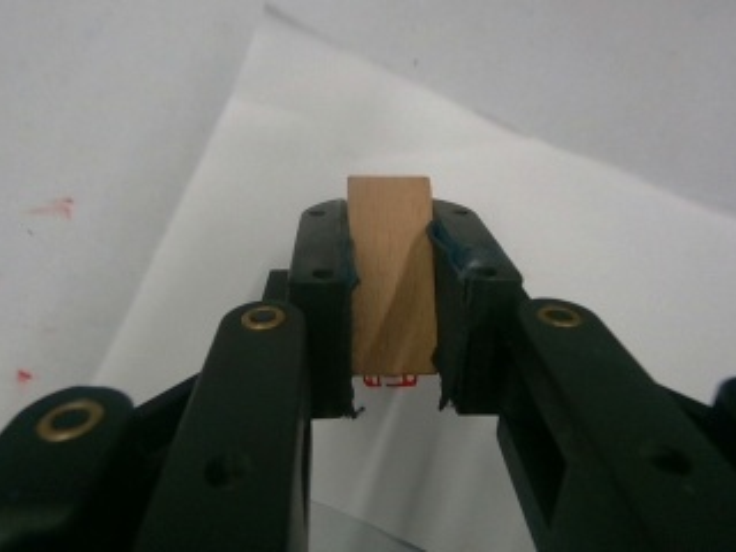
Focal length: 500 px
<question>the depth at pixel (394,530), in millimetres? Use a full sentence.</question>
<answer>Relative to the camera, pixel (394,530) sits at a depth of 111mm.</answer>
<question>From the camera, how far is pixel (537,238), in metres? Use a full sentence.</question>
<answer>Pixel (537,238) sits 0.130m from the camera.</answer>
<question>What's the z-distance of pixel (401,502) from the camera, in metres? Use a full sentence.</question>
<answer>In camera coordinates, pixel (401,502) has a depth of 0.112m.</answer>
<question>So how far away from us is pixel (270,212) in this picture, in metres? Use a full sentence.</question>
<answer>Looking through the camera, pixel (270,212) is about 0.127m away.</answer>
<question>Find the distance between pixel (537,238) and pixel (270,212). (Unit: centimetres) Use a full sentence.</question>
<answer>Measured in 3D, the distance from pixel (537,238) to pixel (270,212) is 6.9cm.</answer>
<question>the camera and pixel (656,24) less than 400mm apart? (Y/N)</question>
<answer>Y</answer>
